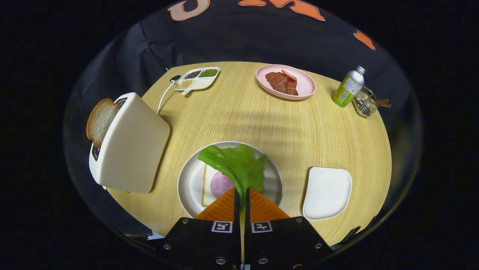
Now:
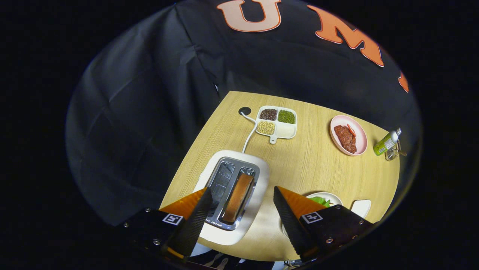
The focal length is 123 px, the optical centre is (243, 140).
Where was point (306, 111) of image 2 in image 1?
[235, 67]
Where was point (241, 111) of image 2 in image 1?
[172, 79]
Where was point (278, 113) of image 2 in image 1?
[202, 72]
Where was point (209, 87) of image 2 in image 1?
[159, 70]
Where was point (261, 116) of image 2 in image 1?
[185, 77]
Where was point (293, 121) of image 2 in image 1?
[214, 75]
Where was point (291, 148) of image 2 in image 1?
[205, 97]
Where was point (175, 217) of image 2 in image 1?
on the gripper
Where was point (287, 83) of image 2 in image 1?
[223, 50]
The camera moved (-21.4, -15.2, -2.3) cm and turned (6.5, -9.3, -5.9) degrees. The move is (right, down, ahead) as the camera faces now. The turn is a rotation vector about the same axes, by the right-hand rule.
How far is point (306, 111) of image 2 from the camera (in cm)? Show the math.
Match in image 1: (235, 67)
Lens distortion: too large to triangulate
Depth ≈ 49.9 cm
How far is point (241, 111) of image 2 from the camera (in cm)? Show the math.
Match in image 1: (172, 79)
Lens distortion: too large to triangulate
Depth ≈ 54.3 cm
